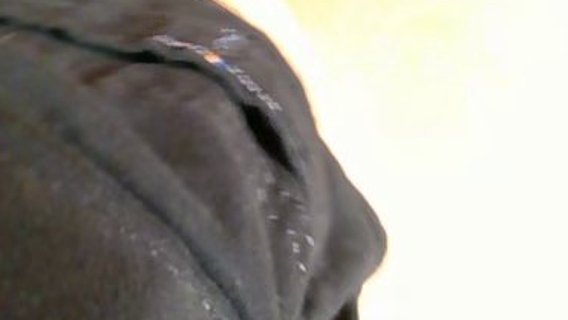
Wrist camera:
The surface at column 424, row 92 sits 42.5 cm from the camera.
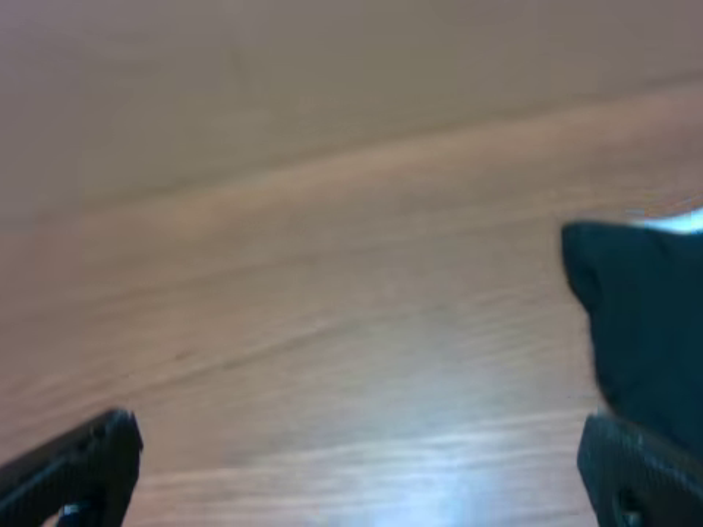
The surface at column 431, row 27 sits 51.1 cm from the camera.
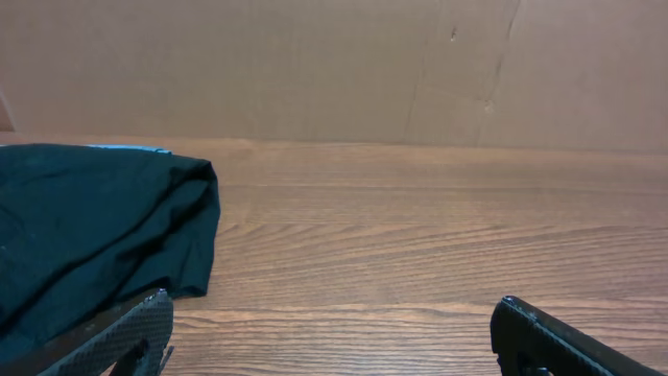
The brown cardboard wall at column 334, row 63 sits 56.1 cm from the camera.
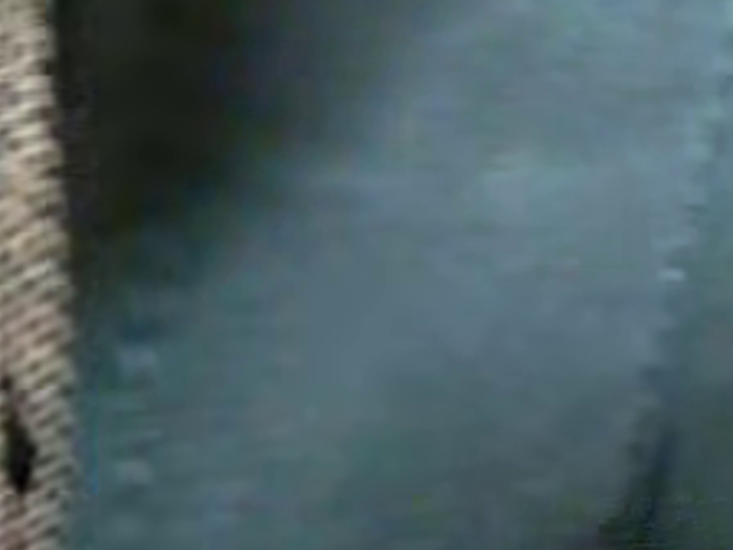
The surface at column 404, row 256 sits 8.5 cm from the camera.
